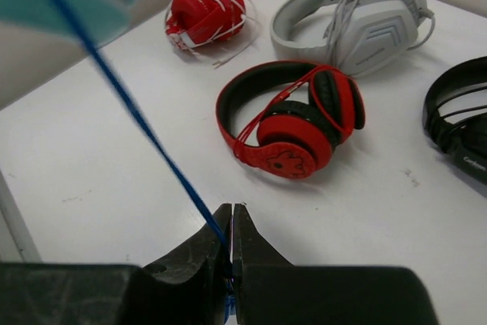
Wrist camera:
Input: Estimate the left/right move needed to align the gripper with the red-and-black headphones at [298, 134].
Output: Right: 2.3 inches
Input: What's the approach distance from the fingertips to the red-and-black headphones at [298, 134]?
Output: About 6.0 inches
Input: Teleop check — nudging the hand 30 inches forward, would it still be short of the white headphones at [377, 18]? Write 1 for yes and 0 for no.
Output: 0
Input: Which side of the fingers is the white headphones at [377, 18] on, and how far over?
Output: Right: 6.4 inches
